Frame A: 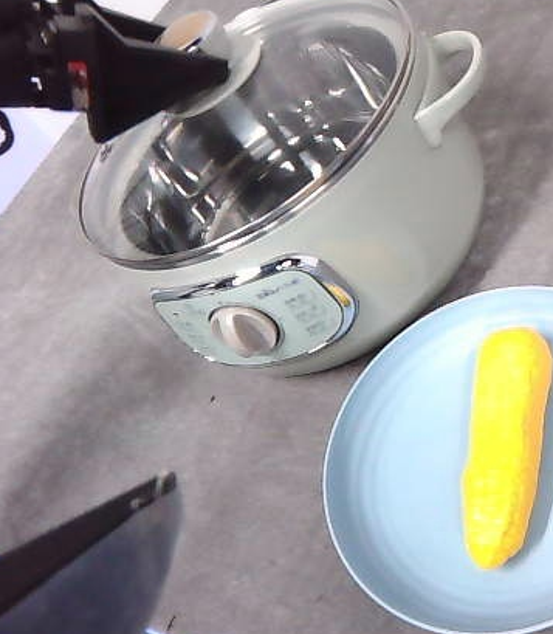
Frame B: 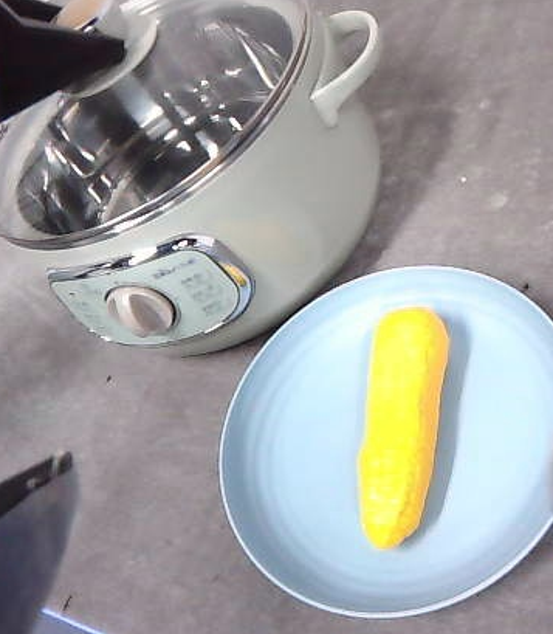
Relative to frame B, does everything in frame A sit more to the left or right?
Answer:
right
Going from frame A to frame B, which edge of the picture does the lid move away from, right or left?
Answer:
right
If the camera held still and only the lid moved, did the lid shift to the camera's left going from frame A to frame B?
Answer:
yes
